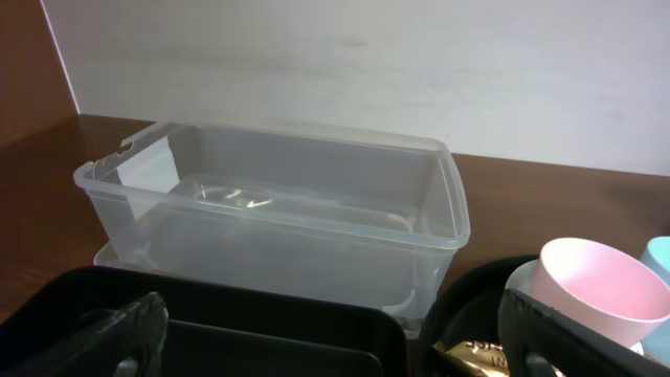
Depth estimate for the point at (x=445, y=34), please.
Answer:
52.9 centimeters
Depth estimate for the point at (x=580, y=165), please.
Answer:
61.6 centimeters
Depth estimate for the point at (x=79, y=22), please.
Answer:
58.4 centimeters
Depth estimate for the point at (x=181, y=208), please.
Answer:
25.7 centimeters
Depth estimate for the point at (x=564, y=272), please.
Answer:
27.3 centimeters
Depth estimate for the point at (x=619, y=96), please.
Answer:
54.8 centimeters
